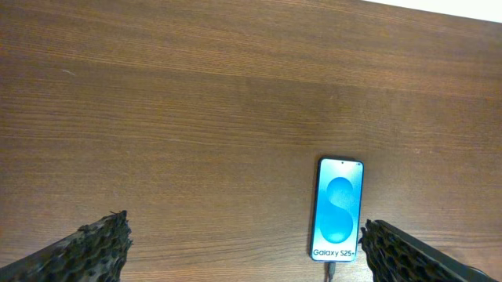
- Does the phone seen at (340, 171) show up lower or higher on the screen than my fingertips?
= higher
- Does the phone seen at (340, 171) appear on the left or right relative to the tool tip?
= right
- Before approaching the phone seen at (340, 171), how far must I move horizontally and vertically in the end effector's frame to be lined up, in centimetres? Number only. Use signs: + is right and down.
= [14.0, 14.5]
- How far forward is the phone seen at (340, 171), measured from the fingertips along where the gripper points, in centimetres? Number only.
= 26.6
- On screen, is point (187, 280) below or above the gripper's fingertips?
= below
